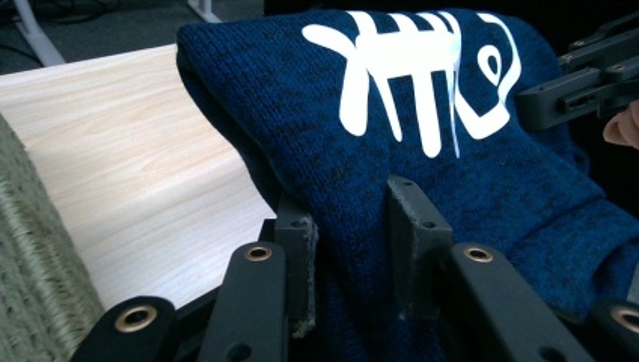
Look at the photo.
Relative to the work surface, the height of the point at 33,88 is 0.0 cm.
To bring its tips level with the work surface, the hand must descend 18.0 cm.
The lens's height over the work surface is 26.8 cm.
